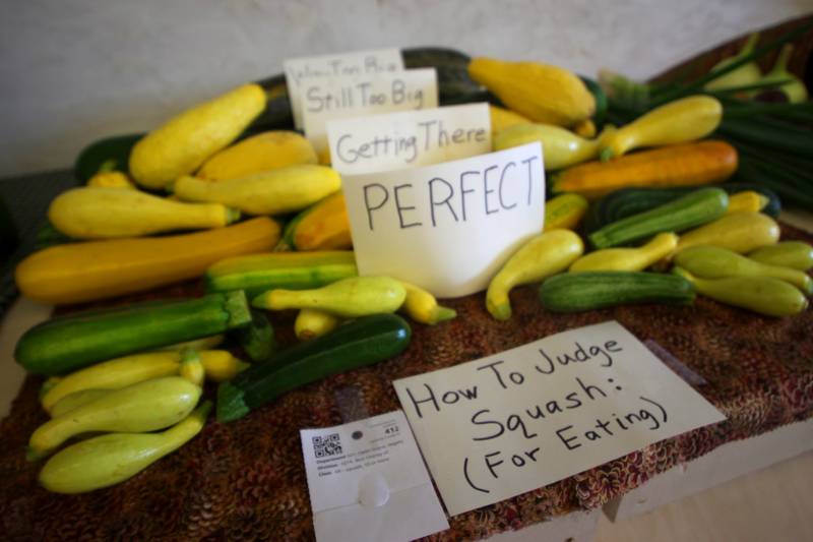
Q: point x=422, y=251 vs the cardstock sign leaning at x=546, y=413, which is further away
Answer in a sentence.
A: Ranking point x=422, y=251 and the cardstock sign leaning at x=546, y=413 by depth, the farther comes out as point x=422, y=251.
Q: If you measured straight from the green zucchini at x=126, y=332 to the cardstock sign leaning at x=546, y=413 with a ruler, what would you get? Answer in inches. Answer in a sentence.
A: The direct distance between the green zucchini at x=126, y=332 and the cardstock sign leaning at x=546, y=413 works out to 17 in.
Q: Could you estimate how far the yellow squash at x=135, y=262 is from the camera? Answer in inches. Answer in a sentence.
A: Seen from the camera, the yellow squash at x=135, y=262 lies at a depth of 27 in.
Q: From the camera, how far is the green zucchini at x=126, y=332? Answer in inches. Answer in a sentence.
A: Judging by eye, the green zucchini at x=126, y=332 is 22 in from the camera.
Q: What's the z-distance of point x=765, y=460 from the camera? Answer in inches. Answer in a sentence.
A: Seen from the camera, point x=765, y=460 lies at a depth of 23 in.
Q: Are the camera and point x=346, y=93 separated by more than 80 in? Answer yes or no.
A: No
Q: How far does the yellow squash at x=135, y=262 sit from point x=346, y=93? Answer in inches. Answer in a sentence.
A: Measured point to point, point x=346, y=93 and the yellow squash at x=135, y=262 are 16 in apart.
